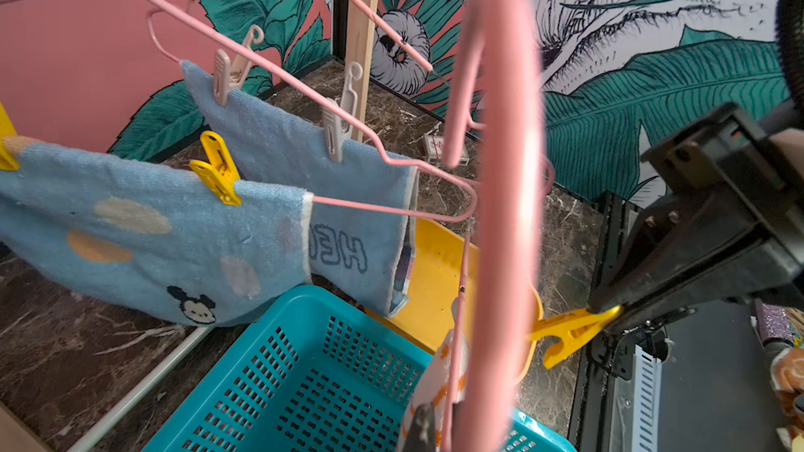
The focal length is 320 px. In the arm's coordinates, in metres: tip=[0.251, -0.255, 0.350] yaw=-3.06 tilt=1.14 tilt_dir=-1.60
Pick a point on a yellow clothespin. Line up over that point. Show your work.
Yellow clothespin: pixel (217, 175)
Going straight down, the gripper lands at: (437, 416)
Offset right in the image ≈ -0.130 m
Offset up in the image ≈ 0.141 m
Image right, in the arm's axes = (cos(yaw), sin(yaw)) = (cos(-3.06), sin(-3.06)) = (-0.997, -0.082)
Image up, in the arm's axes = (-sin(yaw), cos(yaw)) = (0.082, -0.997)
Move = offset right × image right + offset up × image up = -0.130 × (-0.997, -0.082) + 0.141 × (0.082, -0.997) = (0.141, -0.130) m
Goal = tip + move = (0.251, -0.255) + (0.141, -0.130) = (0.392, -0.385) m
Length of the move = √(0.141² + (-0.130)²) = 0.192 m
Lined up before the move (within 0.02 m)? 0.192 ≥ 0.02, so no
